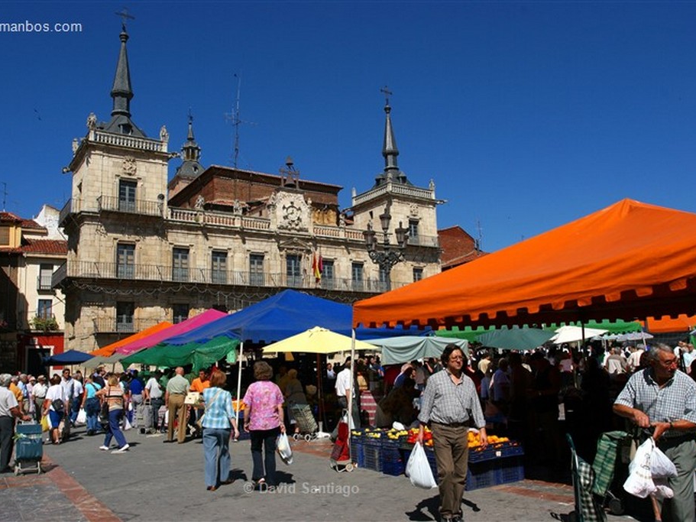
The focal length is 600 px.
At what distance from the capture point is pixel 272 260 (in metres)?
39.8

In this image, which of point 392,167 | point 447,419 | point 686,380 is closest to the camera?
point 686,380

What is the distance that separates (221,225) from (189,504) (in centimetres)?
3243

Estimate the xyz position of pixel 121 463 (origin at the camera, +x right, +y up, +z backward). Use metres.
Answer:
(-3.91, -3.50, -10.29)

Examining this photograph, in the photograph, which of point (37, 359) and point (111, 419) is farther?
point (37, 359)

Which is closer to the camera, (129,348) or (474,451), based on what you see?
(474,451)

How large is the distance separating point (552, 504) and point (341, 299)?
117ft

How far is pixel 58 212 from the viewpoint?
170 ft

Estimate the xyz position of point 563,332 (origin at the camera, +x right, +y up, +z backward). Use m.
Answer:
(5.96, -1.97, -16.67)

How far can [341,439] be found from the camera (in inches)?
342

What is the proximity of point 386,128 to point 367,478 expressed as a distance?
156 ft

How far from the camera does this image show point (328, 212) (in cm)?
4804

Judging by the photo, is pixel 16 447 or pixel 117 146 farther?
pixel 117 146

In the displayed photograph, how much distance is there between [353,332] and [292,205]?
107ft

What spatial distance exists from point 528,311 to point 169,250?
32331 millimetres

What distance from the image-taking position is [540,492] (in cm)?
661

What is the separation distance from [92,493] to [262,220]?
32835mm

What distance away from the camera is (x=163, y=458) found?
1059 cm

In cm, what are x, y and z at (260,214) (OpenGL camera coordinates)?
(-625, 331, -4247)

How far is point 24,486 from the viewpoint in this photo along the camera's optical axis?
27.8ft

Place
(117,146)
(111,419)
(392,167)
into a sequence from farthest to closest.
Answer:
(392,167)
(117,146)
(111,419)

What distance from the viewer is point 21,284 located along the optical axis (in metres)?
41.0

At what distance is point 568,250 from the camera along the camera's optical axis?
6.94m
